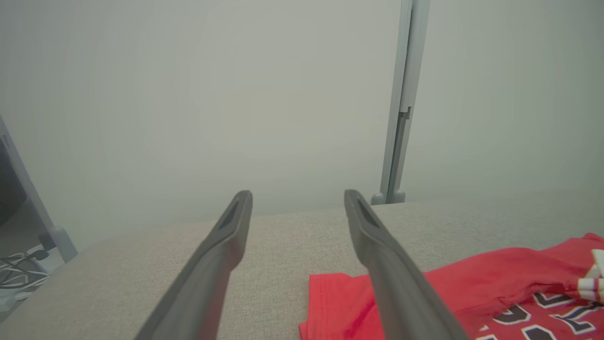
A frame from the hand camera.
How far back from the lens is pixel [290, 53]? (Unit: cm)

56.0 cm

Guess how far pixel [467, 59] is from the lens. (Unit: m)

0.626 m

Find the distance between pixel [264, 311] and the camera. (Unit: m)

0.235 m

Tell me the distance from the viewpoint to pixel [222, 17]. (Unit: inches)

20.1 in

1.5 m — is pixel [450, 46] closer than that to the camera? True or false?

true

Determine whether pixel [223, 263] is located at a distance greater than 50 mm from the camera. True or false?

true

